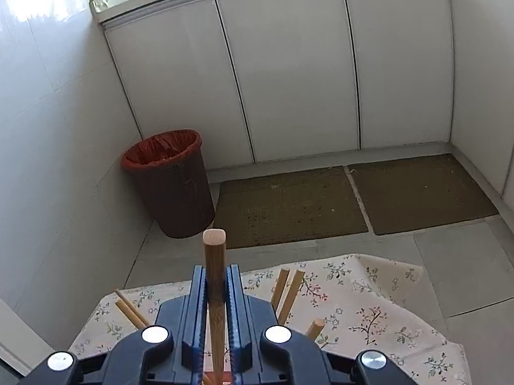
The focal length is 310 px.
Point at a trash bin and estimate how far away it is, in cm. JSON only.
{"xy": [165, 165], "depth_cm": 85.2}
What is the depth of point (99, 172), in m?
0.86
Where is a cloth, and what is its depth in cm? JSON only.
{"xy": [361, 294], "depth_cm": 38.5}
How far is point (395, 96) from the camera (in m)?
0.89
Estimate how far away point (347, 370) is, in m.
0.07
